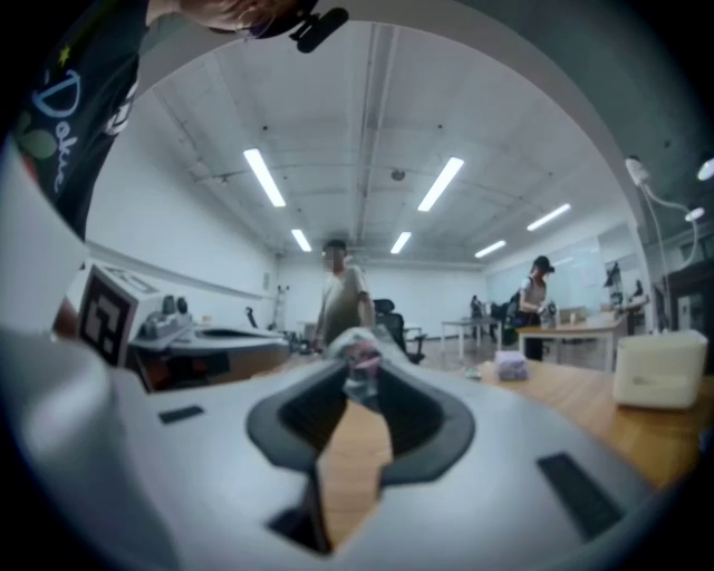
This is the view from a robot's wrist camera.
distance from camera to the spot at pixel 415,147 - 2.3m
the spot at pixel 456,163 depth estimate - 1.7m
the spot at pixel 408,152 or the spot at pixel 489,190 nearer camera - the spot at pixel 408,152
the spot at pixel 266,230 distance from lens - 4.0m
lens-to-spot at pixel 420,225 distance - 4.9m
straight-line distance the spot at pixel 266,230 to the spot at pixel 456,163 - 4.4m
